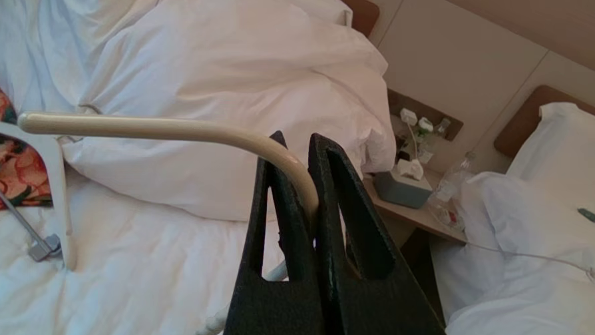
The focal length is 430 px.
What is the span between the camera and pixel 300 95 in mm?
974

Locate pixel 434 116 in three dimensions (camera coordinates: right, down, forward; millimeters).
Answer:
(536, -200, 1722)

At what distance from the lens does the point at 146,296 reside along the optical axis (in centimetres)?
71.1

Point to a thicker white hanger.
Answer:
(42, 150)

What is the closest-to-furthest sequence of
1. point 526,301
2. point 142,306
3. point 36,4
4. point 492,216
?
point 142,306 → point 36,4 → point 526,301 → point 492,216

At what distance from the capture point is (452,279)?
1446mm

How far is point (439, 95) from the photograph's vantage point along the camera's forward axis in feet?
5.542

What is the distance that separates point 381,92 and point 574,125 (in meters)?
0.804

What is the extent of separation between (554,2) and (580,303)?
1019 millimetres

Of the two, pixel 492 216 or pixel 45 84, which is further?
pixel 492 216

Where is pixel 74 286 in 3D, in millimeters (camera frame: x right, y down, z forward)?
(-363, 193, 675)

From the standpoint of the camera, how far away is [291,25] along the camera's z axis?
1008mm

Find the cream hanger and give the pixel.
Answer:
(155, 128)

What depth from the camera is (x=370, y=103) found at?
45.80 inches

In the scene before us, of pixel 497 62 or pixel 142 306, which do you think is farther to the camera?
pixel 497 62

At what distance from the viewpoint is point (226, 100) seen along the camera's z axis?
0.868 metres

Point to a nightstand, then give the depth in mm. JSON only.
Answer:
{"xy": [406, 212], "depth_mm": 1479}

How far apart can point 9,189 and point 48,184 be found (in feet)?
0.215

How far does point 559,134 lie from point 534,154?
104mm

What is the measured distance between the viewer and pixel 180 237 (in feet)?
2.793
